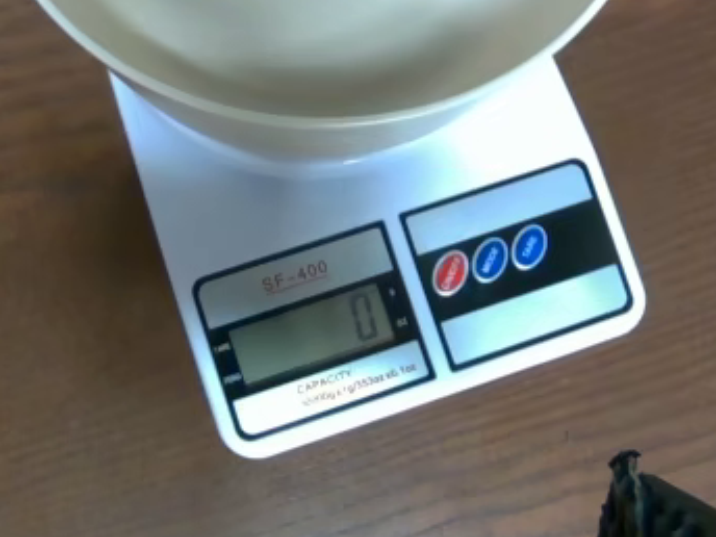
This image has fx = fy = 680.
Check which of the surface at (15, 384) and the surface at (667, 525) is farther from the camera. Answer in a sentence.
My answer is the surface at (15, 384).
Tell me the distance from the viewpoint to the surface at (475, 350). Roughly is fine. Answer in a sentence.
I'd say 23 cm.
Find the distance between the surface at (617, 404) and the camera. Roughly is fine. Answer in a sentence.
It's roughly 25 cm from the lens.
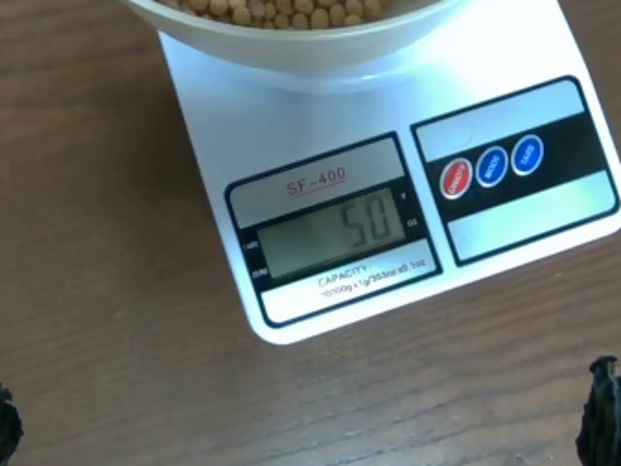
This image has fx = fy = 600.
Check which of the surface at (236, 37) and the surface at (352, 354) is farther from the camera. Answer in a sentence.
My answer is the surface at (352, 354).
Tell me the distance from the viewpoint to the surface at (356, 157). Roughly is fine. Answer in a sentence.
I'd say 22 cm.
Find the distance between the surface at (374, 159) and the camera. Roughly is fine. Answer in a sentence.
It's roughly 22 cm from the lens.
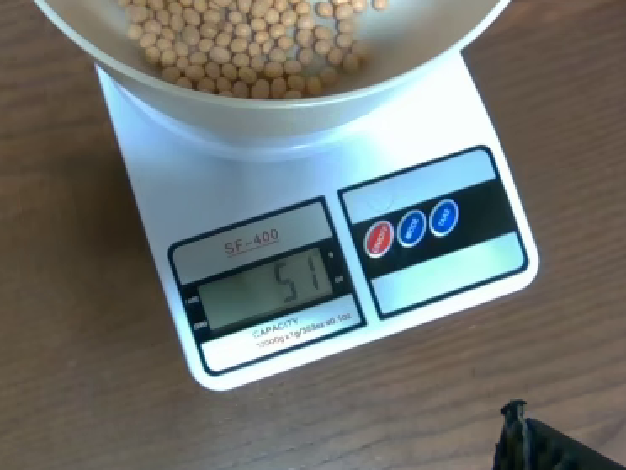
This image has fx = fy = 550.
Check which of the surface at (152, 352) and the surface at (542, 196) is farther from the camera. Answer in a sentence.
My answer is the surface at (542, 196).
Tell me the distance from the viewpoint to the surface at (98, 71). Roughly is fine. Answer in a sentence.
I'd say 23 cm.
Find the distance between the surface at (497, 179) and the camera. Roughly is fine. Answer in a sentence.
It's roughly 24 cm from the lens.
